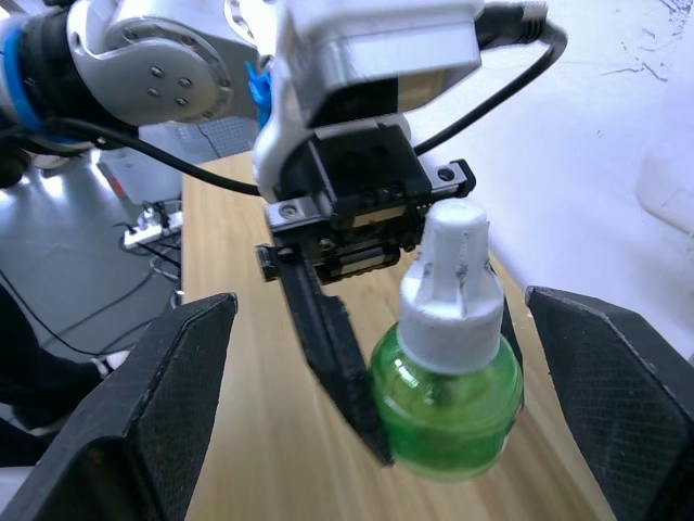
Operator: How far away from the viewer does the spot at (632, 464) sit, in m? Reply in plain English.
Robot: The spot at (632, 464) has a depth from the camera of 0.067 m.
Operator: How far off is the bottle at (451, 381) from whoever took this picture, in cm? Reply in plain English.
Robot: The bottle at (451, 381) is at a depth of 9.9 cm.
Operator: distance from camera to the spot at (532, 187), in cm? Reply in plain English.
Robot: In camera coordinates, the spot at (532, 187) has a depth of 32.3 cm.
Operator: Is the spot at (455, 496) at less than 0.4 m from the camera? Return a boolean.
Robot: True
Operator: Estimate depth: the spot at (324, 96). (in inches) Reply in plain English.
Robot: The distance between the lens and the spot at (324, 96) is 3.6 in.
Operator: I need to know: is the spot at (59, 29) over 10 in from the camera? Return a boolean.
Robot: False
